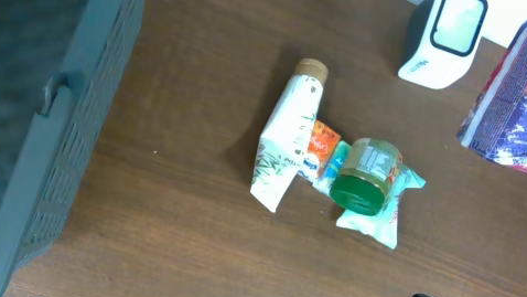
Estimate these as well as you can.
**Along the camera's axes, how far is it from the white barcode scanner at column 447, row 19 to the jar at column 368, row 173 in each of left/right, up/down and forward/back? Answer in metres. A rough figure will do.**
left by 0.14; down by 0.22; back by 0.07

**Quick check: is the jar more than 0.03 m wide?**
yes

